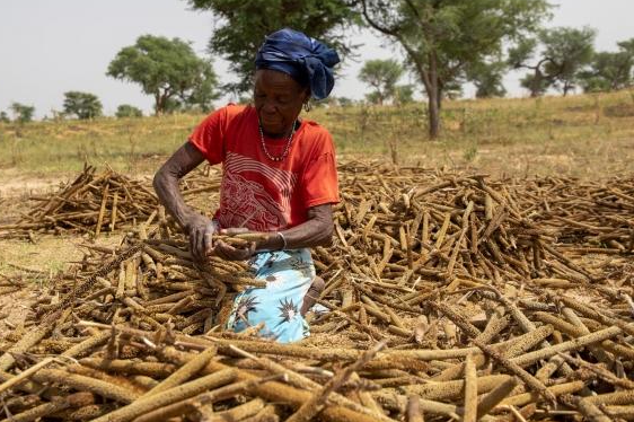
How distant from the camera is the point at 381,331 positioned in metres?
2.79

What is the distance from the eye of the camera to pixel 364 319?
292 cm

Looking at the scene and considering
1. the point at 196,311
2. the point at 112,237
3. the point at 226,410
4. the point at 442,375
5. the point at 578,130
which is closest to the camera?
the point at 226,410

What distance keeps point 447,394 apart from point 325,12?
15.8 m

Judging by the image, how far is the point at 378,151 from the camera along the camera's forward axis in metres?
13.4

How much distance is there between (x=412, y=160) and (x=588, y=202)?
18.9ft

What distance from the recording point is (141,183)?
625 cm

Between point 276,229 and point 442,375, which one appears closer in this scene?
point 442,375

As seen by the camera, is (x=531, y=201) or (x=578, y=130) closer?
(x=531, y=201)

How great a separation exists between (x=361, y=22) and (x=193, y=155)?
48.7ft

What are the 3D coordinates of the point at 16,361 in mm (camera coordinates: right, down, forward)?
(-1018, 509, 1757)

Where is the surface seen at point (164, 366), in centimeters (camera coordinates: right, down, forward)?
(-45, 45, 153)

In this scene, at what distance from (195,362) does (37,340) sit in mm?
877

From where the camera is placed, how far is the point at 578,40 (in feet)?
152

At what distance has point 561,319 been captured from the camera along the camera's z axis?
2.17 metres

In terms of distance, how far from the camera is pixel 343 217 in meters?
4.35

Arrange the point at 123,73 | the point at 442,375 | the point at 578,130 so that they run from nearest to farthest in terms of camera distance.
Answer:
the point at 442,375 < the point at 578,130 < the point at 123,73

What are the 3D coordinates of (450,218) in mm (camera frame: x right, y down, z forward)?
(1107, 57, 4456)

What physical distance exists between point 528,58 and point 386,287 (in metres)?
50.0

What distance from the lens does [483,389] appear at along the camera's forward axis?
5.55 feet

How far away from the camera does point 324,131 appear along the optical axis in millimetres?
2805

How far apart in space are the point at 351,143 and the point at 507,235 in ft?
38.5

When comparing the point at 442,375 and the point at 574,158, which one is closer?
the point at 442,375
